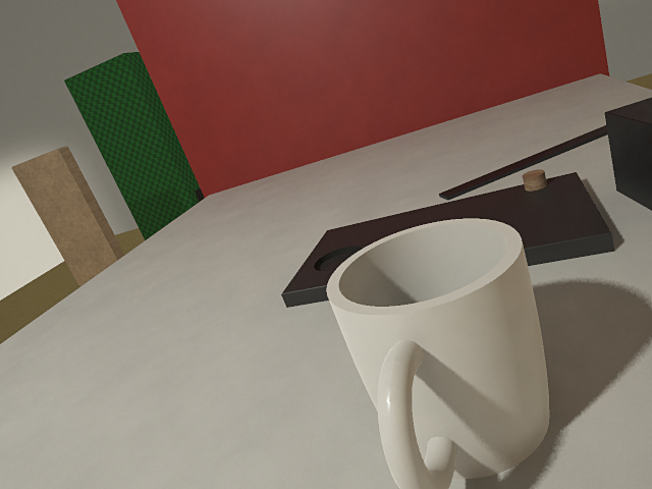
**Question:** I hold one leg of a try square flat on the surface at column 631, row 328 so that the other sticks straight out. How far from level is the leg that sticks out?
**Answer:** 90 degrees

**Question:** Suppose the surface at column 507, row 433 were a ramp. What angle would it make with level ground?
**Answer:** 84 degrees

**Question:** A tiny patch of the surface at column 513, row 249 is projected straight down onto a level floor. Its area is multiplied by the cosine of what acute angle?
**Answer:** 1 degree

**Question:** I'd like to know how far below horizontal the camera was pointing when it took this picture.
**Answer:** 18 degrees

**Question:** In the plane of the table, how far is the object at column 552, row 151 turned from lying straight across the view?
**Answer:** 12 degrees

